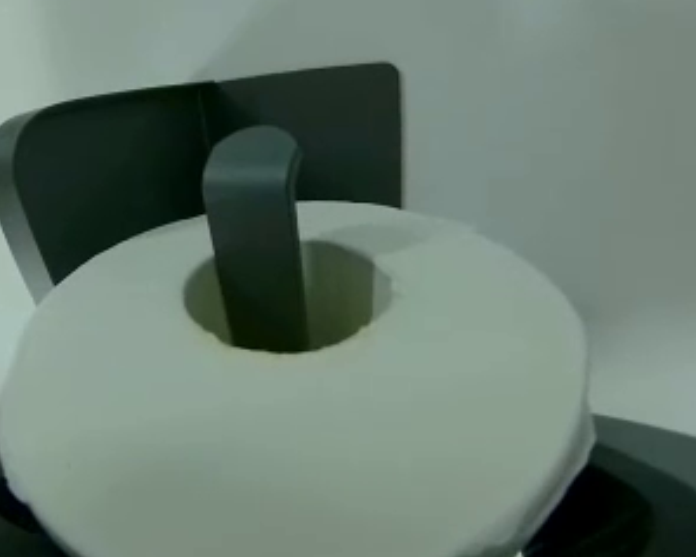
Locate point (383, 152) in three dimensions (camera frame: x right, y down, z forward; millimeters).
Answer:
(13, -43, 116)

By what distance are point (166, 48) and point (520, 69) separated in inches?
4.88

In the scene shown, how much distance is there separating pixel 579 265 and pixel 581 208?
24 millimetres

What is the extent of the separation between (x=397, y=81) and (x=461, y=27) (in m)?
0.026

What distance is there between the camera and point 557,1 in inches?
3.14

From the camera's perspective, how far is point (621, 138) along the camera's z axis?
0.098 metres

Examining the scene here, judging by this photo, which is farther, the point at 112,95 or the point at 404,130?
the point at 404,130

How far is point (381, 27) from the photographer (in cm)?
9.4

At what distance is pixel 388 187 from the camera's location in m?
0.122

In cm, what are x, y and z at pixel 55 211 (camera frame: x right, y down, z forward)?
(-7.8, -1.6, 7.5)

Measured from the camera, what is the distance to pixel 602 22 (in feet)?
0.262

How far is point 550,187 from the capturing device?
114mm

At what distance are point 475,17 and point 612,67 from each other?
0.150ft

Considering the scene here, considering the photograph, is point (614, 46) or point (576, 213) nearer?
point (614, 46)

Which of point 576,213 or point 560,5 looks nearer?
point 560,5

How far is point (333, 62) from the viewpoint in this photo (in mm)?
102

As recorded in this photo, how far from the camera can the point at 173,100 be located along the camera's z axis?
0.342 ft

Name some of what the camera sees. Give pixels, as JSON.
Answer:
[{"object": "roll", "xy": [300, 430]}]
